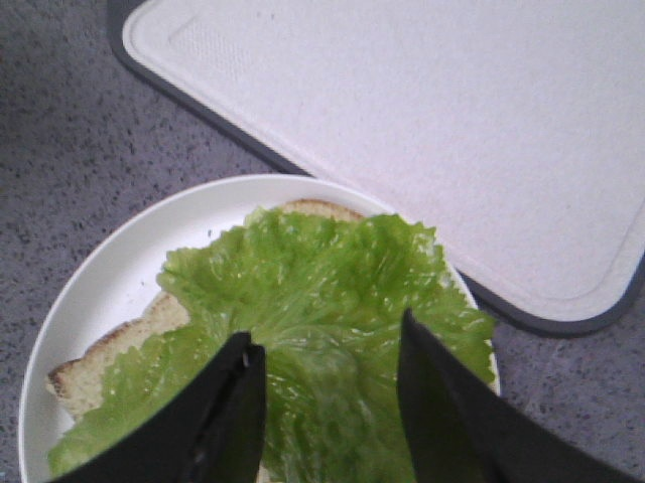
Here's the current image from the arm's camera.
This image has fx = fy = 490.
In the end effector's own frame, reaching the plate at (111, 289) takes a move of 0.10 m left, 0.03 m down and 0.10 m forward.
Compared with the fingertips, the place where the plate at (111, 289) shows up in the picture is higher.
